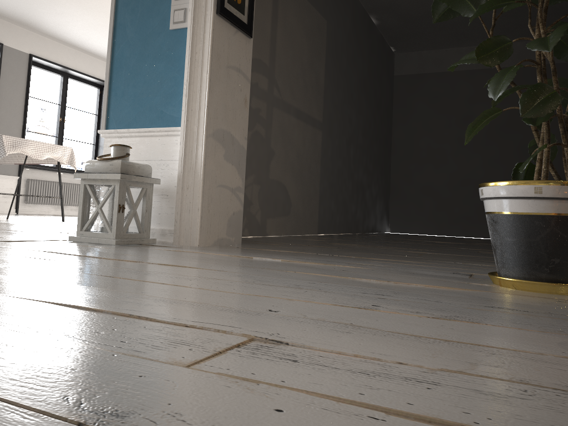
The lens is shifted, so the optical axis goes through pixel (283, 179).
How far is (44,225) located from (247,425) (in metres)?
4.09

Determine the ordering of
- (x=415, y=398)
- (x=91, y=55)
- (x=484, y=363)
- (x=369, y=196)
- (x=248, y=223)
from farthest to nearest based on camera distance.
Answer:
(x=91, y=55), (x=369, y=196), (x=248, y=223), (x=484, y=363), (x=415, y=398)

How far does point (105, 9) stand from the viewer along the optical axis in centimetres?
704

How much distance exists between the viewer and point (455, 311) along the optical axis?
3.09ft

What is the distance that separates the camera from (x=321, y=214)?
5186 mm

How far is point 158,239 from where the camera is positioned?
2.50m

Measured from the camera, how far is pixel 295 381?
0.49 metres

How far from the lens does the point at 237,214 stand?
272cm

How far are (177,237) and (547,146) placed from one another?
166 centimetres

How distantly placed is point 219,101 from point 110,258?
46.1 inches

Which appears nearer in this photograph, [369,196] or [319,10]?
[319,10]

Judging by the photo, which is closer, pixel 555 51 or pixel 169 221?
pixel 555 51

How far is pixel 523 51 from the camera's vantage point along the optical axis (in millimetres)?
7418

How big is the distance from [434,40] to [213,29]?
5.93 metres

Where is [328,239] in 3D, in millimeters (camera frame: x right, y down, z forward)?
(366, 497, 4074)

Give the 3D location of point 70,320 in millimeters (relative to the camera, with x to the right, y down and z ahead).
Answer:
(-310, 204, 712)

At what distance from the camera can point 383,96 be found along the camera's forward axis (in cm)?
758

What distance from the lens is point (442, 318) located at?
87 cm

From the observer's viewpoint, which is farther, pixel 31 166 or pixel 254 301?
pixel 31 166

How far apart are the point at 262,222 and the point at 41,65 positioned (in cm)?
650

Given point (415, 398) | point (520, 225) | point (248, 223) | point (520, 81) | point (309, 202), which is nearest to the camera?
point (415, 398)

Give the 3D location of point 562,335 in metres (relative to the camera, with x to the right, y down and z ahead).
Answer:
(0.44, 0.25, 0.78)

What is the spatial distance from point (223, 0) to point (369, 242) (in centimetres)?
223
